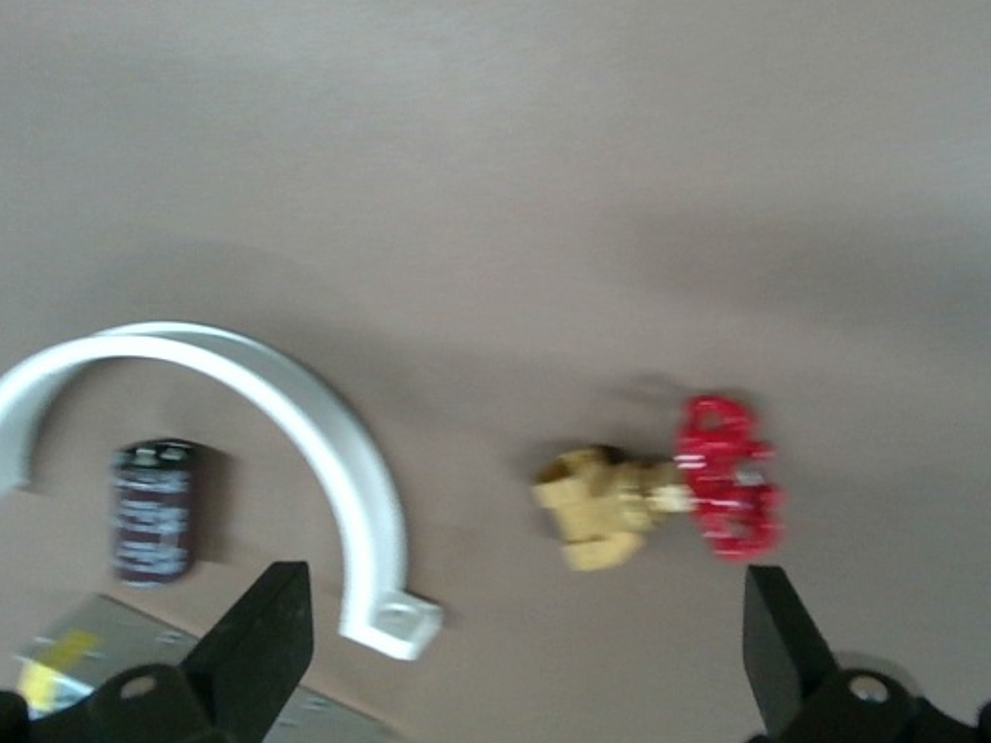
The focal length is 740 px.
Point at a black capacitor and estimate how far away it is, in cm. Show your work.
Location: (157, 513)
Edge pixels: (157, 439), (157, 585)
Size in the image = 585 - 439 = 146 px
Real size ≈ 5.1 cm
Depth = focal length · real size / size in the image = 740 · 5.1 / 146 = 25.8 cm
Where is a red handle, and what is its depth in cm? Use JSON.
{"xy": [729, 484], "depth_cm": 21.3}
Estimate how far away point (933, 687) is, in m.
0.261
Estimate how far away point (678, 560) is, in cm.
26.2
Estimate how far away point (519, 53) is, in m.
0.227
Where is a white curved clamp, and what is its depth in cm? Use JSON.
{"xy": [324, 437], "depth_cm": 24.3}
